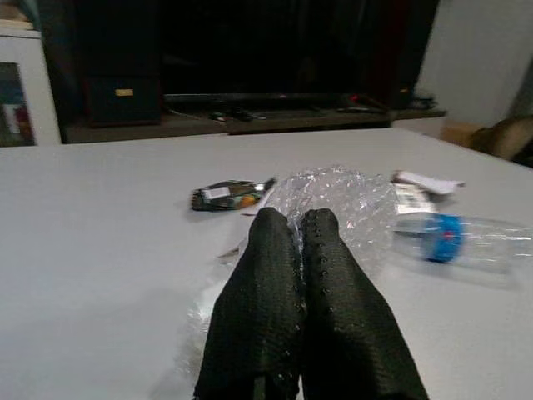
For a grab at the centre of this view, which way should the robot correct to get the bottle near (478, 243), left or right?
right
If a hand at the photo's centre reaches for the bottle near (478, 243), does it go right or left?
right
